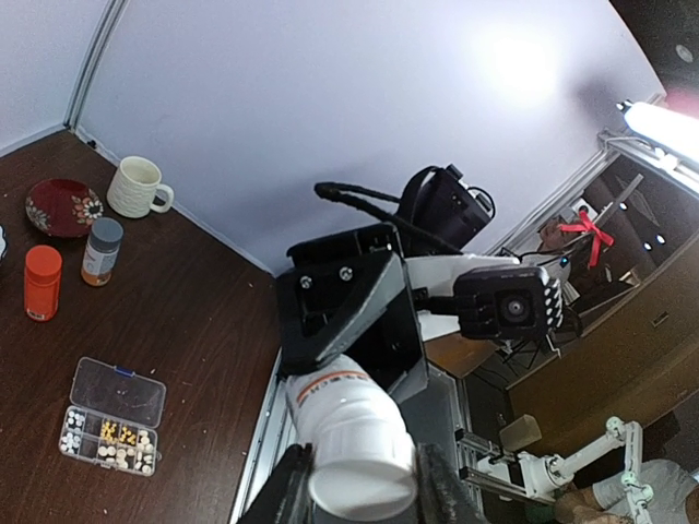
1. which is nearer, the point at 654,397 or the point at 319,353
the point at 319,353
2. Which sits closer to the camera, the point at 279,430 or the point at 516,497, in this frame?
the point at 279,430
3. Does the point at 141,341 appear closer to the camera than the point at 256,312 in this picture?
yes
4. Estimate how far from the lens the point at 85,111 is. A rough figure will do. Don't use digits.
sixty-seven centimetres
